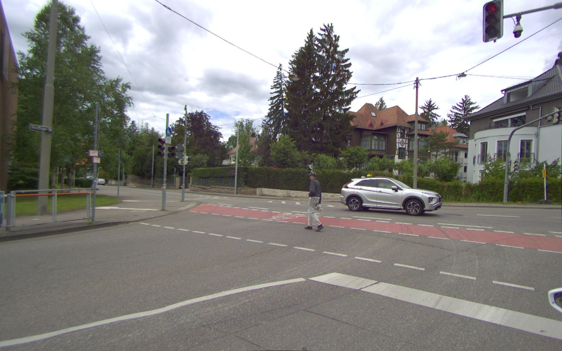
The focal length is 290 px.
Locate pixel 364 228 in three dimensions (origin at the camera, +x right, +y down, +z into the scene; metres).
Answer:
(2.37, 1.43, 8.38)

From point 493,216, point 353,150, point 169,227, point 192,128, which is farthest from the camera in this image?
point 192,128

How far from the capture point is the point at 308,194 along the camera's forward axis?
822 centimetres

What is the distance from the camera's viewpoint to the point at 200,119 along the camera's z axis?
7952 cm

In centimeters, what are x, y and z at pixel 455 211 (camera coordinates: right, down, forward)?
(809, 151, 1353)

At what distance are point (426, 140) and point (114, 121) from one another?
41.2 metres

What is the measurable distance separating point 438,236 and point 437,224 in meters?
2.28

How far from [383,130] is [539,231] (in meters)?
46.2

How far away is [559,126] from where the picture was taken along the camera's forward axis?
27.6 meters

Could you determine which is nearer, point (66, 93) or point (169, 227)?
point (169, 227)

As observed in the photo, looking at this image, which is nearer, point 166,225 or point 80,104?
point 166,225

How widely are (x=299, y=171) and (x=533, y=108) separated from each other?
25451 mm

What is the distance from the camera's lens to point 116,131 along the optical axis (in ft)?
65.9

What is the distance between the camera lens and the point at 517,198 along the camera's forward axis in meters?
22.9

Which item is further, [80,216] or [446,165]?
[446,165]

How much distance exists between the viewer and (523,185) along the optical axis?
75.5 feet

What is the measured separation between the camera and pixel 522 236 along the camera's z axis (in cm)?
747

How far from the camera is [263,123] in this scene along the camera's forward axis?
6133cm

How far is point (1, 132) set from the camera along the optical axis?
17.6 m

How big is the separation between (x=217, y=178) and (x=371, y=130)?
29131mm

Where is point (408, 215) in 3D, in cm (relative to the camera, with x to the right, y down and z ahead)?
(507, 146, 1170)

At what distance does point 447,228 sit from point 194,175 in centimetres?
3898

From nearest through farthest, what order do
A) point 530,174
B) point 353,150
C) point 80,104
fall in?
1. point 80,104
2. point 530,174
3. point 353,150
